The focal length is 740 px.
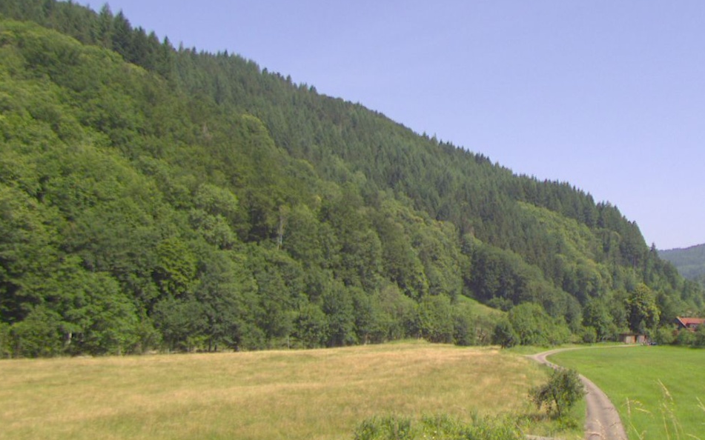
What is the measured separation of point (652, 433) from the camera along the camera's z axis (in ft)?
162

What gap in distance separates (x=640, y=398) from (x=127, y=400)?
2028 inches

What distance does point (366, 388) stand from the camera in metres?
70.7

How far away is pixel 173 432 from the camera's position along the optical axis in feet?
158

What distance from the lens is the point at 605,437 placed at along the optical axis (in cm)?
4706

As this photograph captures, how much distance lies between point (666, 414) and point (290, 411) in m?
33.3

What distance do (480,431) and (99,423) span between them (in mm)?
30350

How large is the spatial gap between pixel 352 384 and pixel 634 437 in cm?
3418

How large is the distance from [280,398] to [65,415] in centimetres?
1632

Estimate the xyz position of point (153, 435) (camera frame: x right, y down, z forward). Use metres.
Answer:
(-12.61, 13.24, 47.34)

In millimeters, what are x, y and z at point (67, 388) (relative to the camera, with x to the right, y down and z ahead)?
(-27601, 15927, 73632)

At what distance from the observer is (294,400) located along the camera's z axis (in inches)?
2420

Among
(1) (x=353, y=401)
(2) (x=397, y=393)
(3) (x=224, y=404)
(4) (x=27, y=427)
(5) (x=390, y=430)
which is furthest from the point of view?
(2) (x=397, y=393)

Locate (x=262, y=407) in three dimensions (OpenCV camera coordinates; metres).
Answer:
(-6.81, 13.96, 56.66)

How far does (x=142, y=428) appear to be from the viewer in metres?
48.5

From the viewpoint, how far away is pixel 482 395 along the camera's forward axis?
2941 inches

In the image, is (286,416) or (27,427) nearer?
(27,427)

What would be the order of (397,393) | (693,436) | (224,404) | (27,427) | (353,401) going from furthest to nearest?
(397,393) → (353,401) → (224,404) → (27,427) → (693,436)

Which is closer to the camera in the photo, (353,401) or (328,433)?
(328,433)

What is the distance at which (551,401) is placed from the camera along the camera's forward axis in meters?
61.1

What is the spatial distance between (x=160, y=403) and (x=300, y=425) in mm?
13792

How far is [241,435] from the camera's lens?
48821 millimetres
